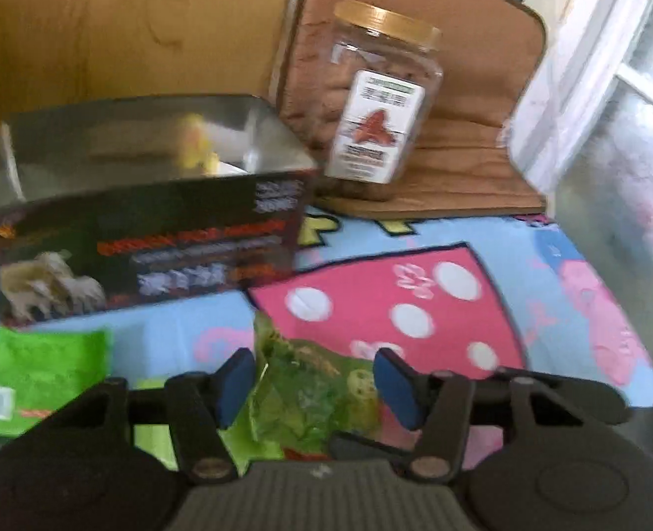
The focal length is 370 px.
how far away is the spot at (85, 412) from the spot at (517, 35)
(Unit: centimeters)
54.2 cm

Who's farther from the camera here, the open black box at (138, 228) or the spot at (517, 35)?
the spot at (517, 35)

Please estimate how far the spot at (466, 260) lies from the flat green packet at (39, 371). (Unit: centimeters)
31.6 cm

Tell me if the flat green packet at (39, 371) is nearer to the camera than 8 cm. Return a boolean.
false

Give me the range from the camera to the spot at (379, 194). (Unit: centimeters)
32.8 cm

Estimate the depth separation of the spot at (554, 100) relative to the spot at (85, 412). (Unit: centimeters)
36.4 cm

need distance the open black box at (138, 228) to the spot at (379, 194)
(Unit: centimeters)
22.2 cm

